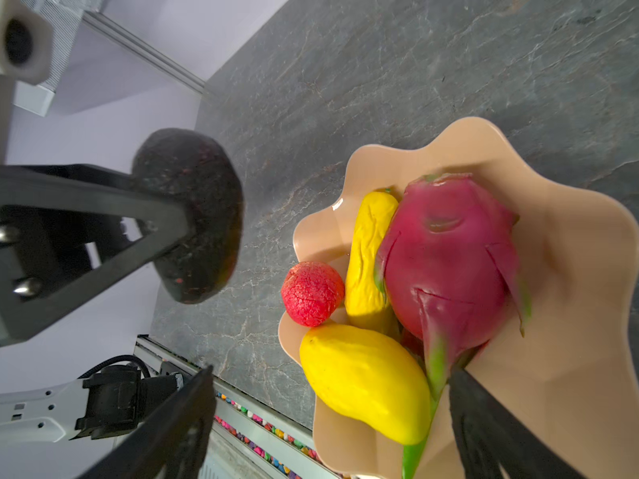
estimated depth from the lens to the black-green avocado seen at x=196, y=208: 14 cm
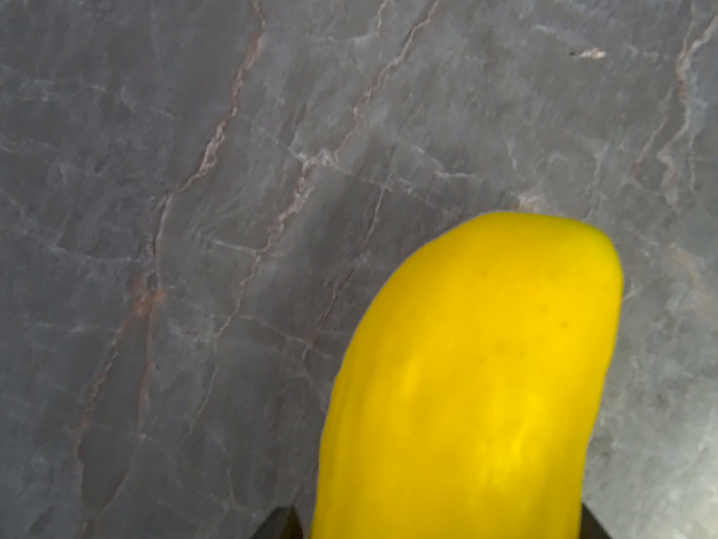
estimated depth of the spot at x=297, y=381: 12 cm
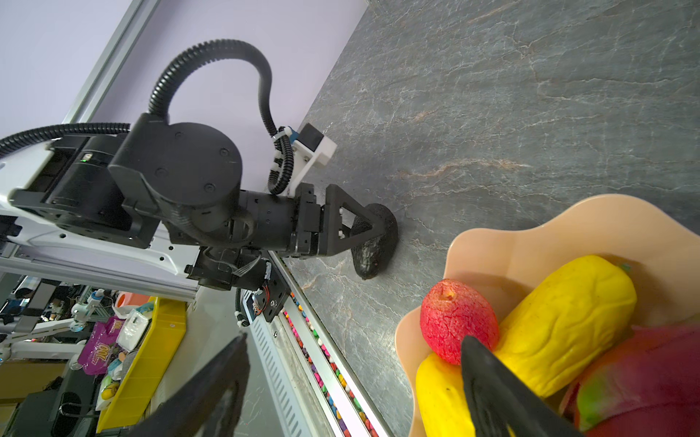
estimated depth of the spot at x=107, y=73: 50 cm
